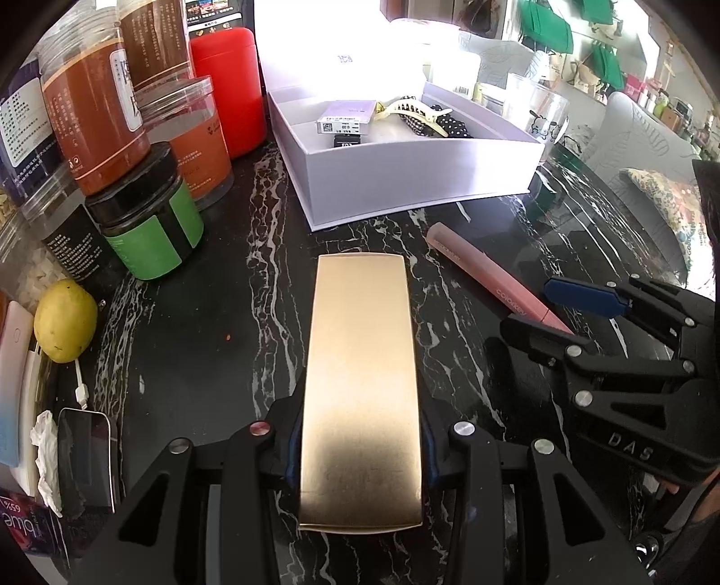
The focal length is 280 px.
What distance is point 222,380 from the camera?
0.12 meters

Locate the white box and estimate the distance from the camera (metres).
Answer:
(423, 176), 0.176 metres

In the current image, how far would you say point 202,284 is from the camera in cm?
15.7

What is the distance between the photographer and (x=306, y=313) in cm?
14.7

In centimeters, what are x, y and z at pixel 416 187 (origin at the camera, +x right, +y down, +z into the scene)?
(4.2, -8.4, 18.2)

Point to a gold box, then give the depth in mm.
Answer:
[362, 387], 82 mm

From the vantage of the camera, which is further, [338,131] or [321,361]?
[338,131]

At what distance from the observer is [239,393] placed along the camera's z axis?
0.398 ft

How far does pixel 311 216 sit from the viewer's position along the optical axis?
0.580ft

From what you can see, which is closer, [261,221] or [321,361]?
[321,361]

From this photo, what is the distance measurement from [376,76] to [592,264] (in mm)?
332

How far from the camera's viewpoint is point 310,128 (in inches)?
11.04

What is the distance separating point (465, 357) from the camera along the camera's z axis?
133 millimetres

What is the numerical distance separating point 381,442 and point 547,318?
0.12 metres

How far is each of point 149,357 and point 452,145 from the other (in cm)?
23.8

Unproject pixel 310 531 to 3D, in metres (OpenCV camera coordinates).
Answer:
(-0.021, 0.097, 0.087)

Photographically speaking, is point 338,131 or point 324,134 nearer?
point 338,131

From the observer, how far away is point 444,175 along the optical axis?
0.593 ft

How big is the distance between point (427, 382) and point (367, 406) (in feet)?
0.19

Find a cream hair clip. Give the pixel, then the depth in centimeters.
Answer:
(414,110), 25.6 centimeters
